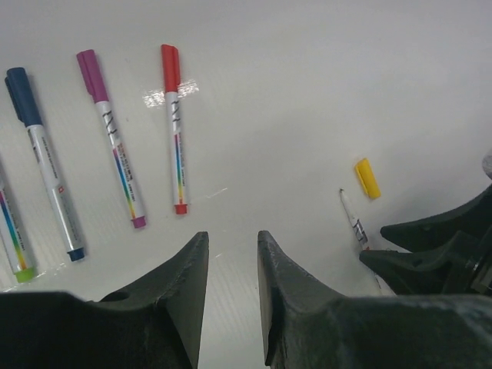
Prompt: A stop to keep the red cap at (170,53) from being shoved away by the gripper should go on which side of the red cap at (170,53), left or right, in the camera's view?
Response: left

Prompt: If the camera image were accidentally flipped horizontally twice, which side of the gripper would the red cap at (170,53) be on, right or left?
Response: left

